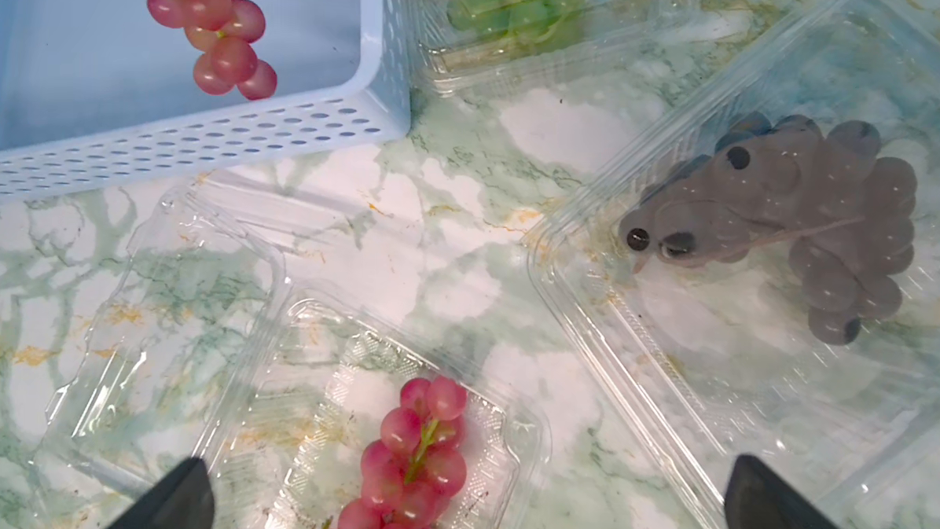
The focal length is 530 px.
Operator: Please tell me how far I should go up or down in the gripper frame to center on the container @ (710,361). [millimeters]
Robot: 88 millimeters down
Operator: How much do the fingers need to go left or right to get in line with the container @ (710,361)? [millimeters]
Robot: 117 millimeters to the right
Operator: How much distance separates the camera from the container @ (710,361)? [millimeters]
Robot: about 243 millimeters
